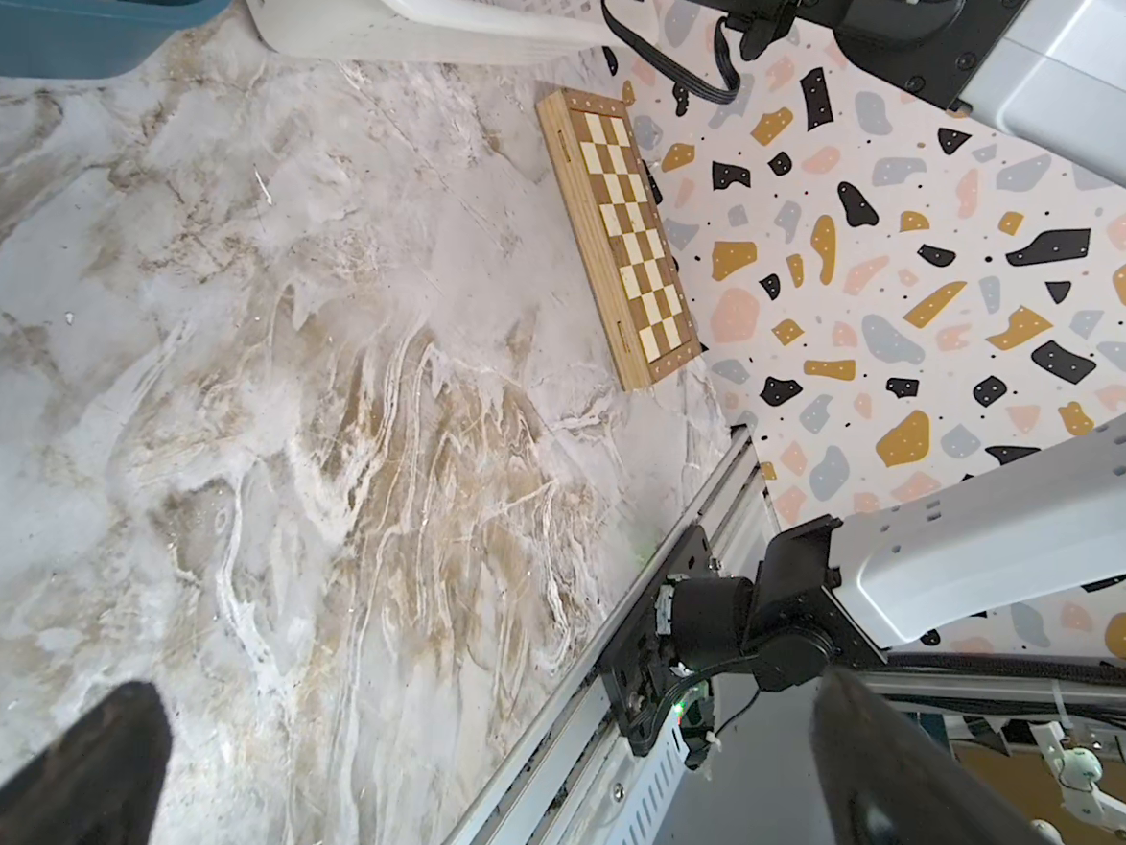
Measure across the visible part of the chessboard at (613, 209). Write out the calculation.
True size ≈ 23.4 cm
Edge pixels: (577, 92), (665, 376)
Size in the image = sqrt((665 - 577)^2 + (376 - 92)^2) = 297 px
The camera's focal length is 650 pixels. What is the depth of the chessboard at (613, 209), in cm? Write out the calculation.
Distance = focal length * true size / size in the image = 650 * 23.4 / 297 = 51.2 cm
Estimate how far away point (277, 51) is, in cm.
33.5
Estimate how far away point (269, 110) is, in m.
0.327
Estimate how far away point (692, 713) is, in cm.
49.7
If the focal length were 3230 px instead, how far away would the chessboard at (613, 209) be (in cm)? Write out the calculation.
Distance = focal length * true size / size in the image = 3230 * 23.4 / 297 = 254.5 cm
